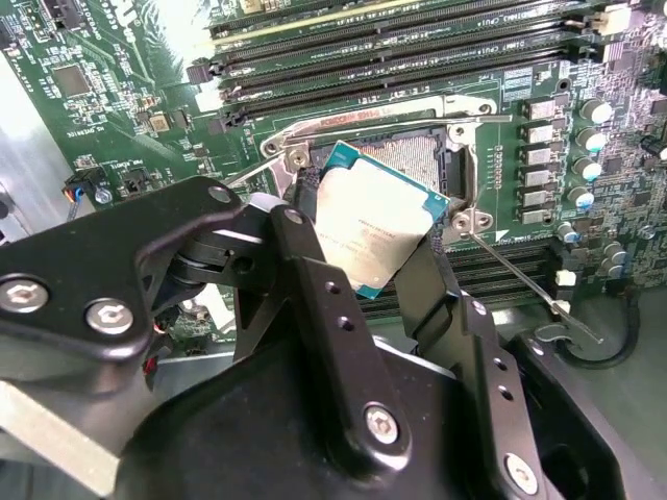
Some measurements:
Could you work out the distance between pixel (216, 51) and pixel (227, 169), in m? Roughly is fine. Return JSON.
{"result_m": 0.05}

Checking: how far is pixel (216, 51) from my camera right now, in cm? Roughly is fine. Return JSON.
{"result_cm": 16}

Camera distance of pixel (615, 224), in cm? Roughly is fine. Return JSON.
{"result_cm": 21}

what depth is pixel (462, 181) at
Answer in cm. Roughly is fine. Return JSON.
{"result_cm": 19}

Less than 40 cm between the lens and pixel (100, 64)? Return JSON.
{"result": true}

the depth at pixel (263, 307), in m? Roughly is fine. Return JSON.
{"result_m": 0.10}

